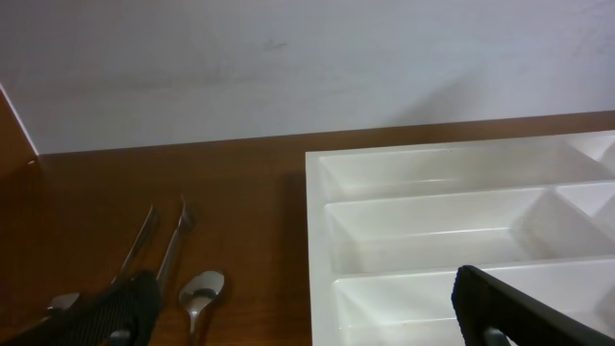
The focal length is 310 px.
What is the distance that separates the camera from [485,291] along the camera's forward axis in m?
0.079

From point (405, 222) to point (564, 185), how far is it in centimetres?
17.6

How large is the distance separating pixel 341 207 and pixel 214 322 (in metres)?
0.166

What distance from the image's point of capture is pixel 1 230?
0.420 m

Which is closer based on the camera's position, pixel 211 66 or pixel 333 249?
pixel 333 249

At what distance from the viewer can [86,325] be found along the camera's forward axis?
0.065m

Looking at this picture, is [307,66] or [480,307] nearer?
[480,307]

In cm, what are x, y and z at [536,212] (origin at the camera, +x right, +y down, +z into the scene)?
(24.9, 4.3, 33.9)

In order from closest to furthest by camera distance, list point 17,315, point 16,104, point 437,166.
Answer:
point 17,315 → point 437,166 → point 16,104

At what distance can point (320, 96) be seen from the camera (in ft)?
1.965

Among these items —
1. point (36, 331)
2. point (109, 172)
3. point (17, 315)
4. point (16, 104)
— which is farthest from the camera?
point (16, 104)

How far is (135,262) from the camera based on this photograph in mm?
349

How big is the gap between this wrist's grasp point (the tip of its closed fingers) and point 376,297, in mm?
176

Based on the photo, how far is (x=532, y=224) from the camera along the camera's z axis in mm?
343

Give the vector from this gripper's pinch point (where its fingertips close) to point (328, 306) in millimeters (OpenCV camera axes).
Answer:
(14, 58, 120)

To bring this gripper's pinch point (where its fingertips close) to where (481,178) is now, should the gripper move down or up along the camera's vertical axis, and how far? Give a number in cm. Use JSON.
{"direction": "up", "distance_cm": 2.7}

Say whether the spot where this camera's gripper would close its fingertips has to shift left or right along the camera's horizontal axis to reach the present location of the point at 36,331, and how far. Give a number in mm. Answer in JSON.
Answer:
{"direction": "left", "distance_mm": 52}

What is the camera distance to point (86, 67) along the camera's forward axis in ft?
1.843

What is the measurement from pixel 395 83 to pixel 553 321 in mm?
578

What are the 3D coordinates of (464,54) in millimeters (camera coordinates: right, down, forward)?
(285, -219, 567)

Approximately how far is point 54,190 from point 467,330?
0.620 meters

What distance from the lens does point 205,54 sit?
1.833 ft

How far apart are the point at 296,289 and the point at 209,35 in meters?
0.461

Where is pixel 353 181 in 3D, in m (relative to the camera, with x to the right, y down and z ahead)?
(0.062, 0.010, 0.443)

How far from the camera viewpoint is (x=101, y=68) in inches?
22.19

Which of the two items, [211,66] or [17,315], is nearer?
[17,315]

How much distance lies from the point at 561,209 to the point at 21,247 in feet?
2.050
